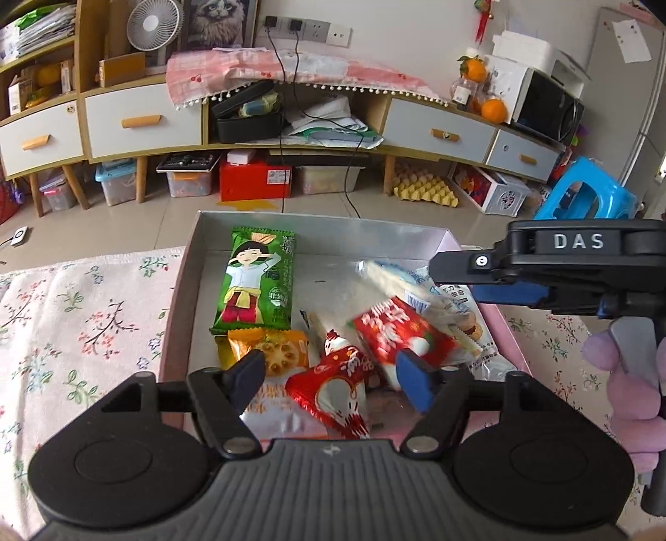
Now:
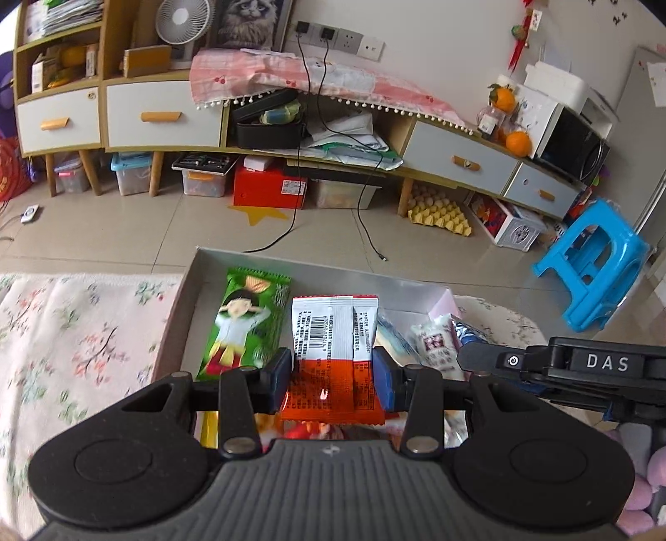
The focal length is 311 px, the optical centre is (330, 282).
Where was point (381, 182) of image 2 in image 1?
[364, 162]
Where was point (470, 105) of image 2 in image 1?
[443, 80]
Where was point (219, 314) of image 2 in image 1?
[230, 265]
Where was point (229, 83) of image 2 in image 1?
[206, 81]
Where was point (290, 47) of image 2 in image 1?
[260, 42]
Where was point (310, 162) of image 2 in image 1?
[293, 150]
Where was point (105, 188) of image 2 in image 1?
[91, 201]
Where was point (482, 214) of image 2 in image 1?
[467, 185]
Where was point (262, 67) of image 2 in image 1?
[236, 62]
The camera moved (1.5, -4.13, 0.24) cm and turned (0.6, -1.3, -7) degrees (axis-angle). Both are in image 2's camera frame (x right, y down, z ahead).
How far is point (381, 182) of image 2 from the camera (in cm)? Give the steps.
Same point in image 1: (364, 162)
Lens distortion: too large to triangulate
Estimated depth ≈ 96.4 cm
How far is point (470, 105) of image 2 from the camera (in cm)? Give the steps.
Same point in image 1: (443, 80)
Lens distortion: too large to triangulate
Estimated depth ≈ 102.3 cm
